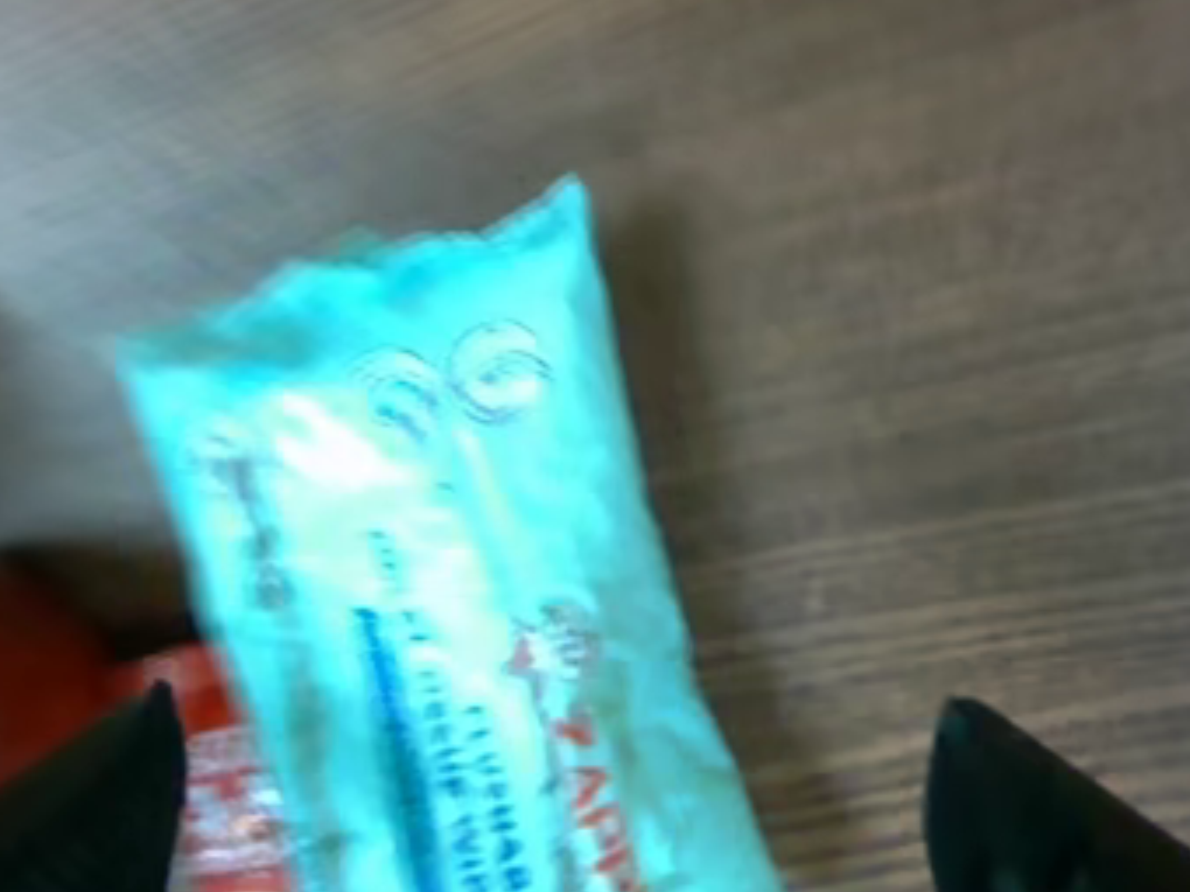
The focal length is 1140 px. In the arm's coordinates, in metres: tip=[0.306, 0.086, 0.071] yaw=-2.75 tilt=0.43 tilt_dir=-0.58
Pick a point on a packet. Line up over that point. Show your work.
Packet: at (379, 411)
Spot straight below the gripper: (694, 516)
Error right in the picture: about -0.040 m
Error up in the picture: about 0.019 m
Picture right, in the arm's axes = (cos(yaw), sin(yaw)) = (cos(-2.75), sin(-2.75)) = (-0.924, -0.382)
Picture up, in the arm's axes = (-sin(yaw), cos(yaw)) = (0.382, -0.924)
Move = error right * picture right + error up * picture up = -0.040 * (-0.924, -0.382) + 0.019 * (0.382, -0.924) = (0.044, -0.002) m
Target = tip + move = (0.306, 0.086) + (0.044, -0.002) = (0.350, 0.084) m
Distance to move = sqrt(0.044^2 + (-0.002)^2) = 0.044 m
Already lined up (within 0.02 m)? 0.044 >= 0.02, so no
